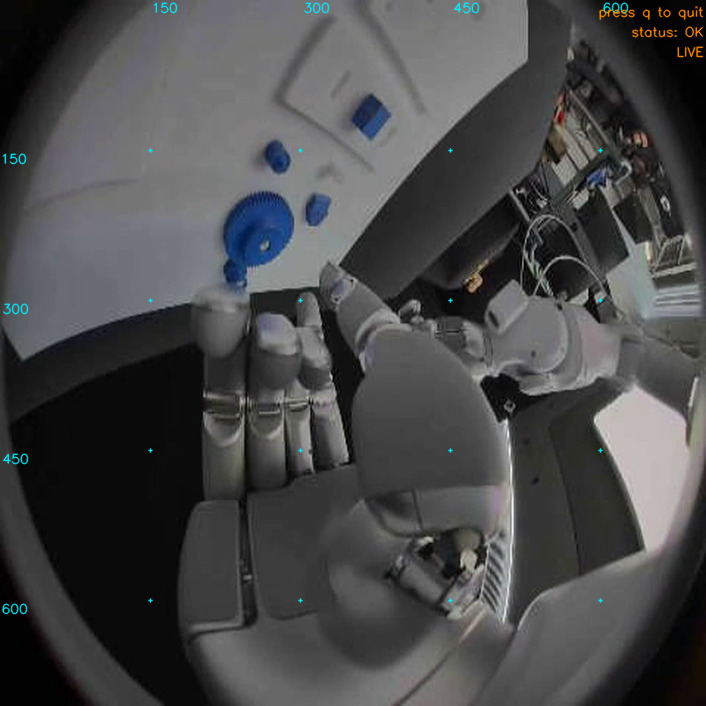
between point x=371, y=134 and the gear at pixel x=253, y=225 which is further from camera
The gear at pixel x=253, y=225
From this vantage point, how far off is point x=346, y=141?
Around 125 mm
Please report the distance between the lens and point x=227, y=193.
Around 115 mm
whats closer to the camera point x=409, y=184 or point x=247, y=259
Point x=247, y=259
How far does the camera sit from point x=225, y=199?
Around 118 mm
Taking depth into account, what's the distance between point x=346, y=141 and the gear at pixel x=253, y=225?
Around 92 mm
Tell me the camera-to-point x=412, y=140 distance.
Around 156 mm
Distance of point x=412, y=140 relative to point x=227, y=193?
Around 184 mm
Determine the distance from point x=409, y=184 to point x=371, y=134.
Around 150 mm
